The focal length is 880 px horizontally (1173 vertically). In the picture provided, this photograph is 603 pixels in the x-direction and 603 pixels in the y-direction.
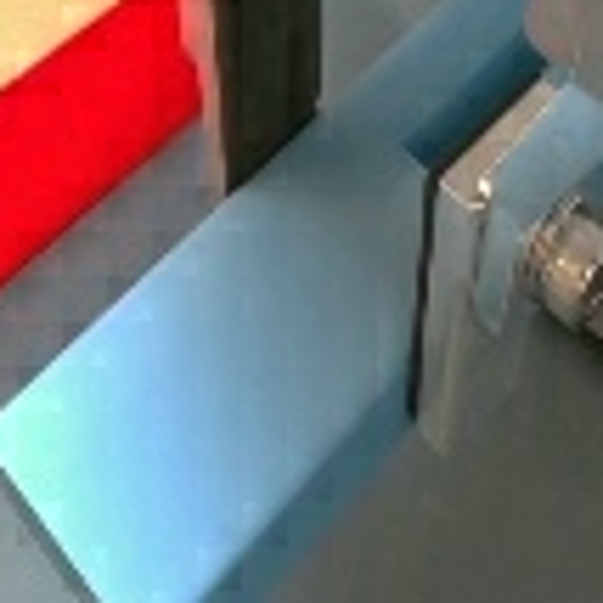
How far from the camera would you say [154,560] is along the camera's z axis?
12.2 cm

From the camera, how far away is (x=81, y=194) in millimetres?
311

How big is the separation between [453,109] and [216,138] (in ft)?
0.149

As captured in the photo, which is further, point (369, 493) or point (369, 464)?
point (369, 493)

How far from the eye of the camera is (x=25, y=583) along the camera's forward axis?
238 millimetres

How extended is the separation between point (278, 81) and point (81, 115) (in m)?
0.158

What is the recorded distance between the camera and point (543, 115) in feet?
0.401

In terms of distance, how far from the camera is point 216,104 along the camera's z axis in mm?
154

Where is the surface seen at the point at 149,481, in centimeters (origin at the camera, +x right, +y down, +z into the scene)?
(-2.2, 2.0, 12.8)

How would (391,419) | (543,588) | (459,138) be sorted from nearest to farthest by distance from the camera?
(391,419) < (459,138) < (543,588)

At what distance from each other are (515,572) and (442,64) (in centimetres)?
11.4

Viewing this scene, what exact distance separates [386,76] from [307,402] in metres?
0.060

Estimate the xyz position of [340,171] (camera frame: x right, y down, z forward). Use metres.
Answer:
(0.007, -0.017, 0.160)

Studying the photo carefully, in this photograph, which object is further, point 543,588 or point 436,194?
point 543,588

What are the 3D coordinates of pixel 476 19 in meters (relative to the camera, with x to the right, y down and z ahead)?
(0.035, -0.042, 0.182)

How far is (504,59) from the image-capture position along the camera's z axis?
0.177 m

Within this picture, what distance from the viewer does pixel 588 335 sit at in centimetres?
28.3

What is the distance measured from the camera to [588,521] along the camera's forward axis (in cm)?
24.6

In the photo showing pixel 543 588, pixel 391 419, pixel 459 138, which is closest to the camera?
pixel 391 419

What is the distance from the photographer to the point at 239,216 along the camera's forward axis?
0.154 metres

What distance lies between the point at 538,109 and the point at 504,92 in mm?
55

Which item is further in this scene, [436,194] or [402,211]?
[402,211]

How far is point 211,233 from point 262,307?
0.015 m
